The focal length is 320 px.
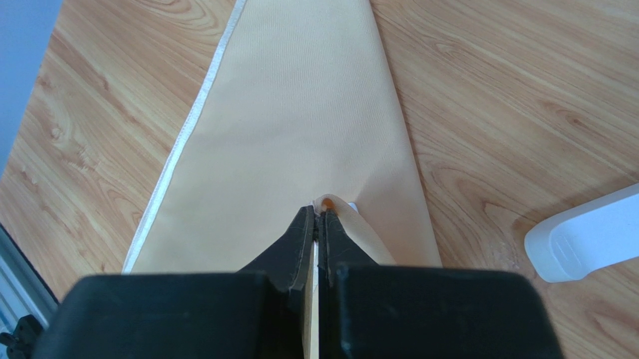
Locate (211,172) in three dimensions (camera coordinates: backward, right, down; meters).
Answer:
(-0.286, -0.092, -0.005)

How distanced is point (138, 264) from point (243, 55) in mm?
233

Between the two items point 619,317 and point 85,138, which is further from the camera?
point 85,138

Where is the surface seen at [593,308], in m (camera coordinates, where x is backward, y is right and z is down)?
(-0.185, 0.161, 0.075)

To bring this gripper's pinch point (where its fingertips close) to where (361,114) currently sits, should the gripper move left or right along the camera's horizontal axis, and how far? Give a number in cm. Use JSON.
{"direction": "right", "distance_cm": 3.4}

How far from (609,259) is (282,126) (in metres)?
0.217

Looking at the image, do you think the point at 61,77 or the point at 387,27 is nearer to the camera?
the point at 387,27

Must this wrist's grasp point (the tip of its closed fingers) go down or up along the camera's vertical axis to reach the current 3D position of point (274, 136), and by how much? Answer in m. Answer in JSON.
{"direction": "up", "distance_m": 0.051}

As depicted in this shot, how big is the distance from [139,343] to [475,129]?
0.710 feet

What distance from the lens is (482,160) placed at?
20.4cm

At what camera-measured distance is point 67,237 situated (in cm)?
37.4

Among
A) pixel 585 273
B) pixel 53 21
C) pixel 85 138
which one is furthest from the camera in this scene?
pixel 53 21

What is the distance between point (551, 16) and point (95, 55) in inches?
16.07

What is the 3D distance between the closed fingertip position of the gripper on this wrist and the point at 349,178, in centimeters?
9.3

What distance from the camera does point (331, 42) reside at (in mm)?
238

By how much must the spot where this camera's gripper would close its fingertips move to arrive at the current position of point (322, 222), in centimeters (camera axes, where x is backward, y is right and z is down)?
(2.6, 0.3, 0.0)

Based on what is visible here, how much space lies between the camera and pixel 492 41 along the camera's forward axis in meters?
0.199

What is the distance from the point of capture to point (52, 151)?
379 mm

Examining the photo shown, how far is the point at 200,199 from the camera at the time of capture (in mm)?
293

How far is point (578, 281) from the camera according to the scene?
18.7cm

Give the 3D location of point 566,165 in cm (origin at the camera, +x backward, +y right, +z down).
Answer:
(-18.7, 14.7, -0.8)

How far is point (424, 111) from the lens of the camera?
0.216m

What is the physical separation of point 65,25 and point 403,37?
378mm

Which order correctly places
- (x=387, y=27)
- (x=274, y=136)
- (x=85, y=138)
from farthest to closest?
(x=85, y=138) > (x=274, y=136) > (x=387, y=27)

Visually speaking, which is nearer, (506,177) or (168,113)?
(506,177)

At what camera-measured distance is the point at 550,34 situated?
0.187 meters

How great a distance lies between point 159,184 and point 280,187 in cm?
13.3
